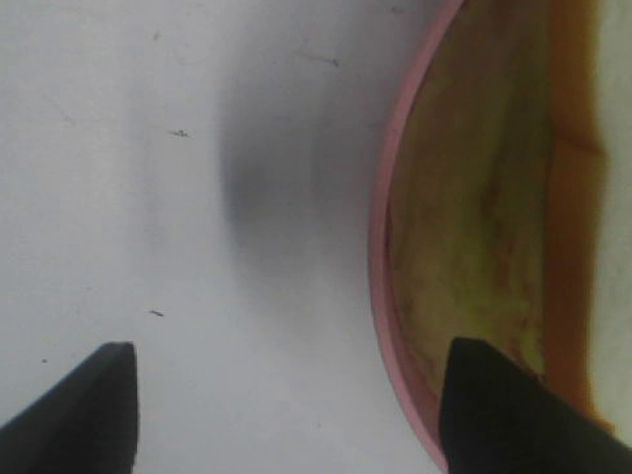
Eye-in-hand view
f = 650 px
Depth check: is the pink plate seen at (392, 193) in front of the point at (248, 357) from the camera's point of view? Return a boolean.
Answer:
true
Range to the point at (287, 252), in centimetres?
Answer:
18.6cm or so.
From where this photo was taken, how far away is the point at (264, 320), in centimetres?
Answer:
The point at (264, 320) sits about 19.2cm away.
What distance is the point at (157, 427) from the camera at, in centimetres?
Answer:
It's roughly 20.2cm from the lens.
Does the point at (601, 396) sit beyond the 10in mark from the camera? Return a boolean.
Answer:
false
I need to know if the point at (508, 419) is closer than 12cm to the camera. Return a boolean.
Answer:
true
